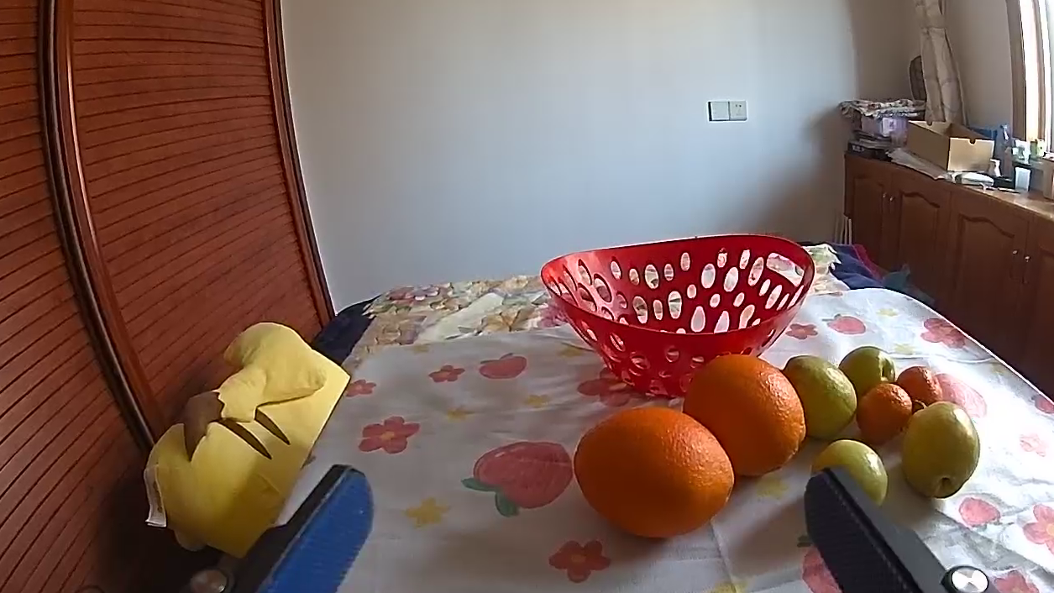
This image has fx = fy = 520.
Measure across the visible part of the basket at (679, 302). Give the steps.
True size ~ 18.4 cm
Edges: (575, 331), (803, 302)
Size in the image = sqrt((803 - 575)**2 + (331 - 302)**2) = 230 px
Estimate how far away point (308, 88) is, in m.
1.87
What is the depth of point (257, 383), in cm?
58.6
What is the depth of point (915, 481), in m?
0.28
